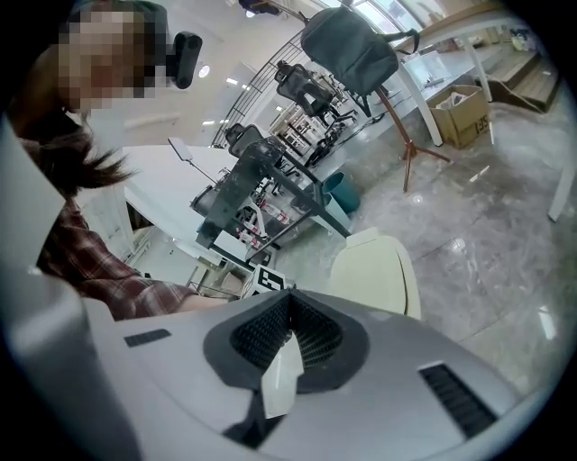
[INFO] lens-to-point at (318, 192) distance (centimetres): 95.5
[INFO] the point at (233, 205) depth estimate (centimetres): 79.2
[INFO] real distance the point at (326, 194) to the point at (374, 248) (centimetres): 70.0
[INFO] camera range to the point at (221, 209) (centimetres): 82.1
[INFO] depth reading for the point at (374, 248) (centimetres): 32.0
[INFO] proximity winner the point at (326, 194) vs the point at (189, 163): point at (326, 194)
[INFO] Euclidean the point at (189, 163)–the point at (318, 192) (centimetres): 190.5
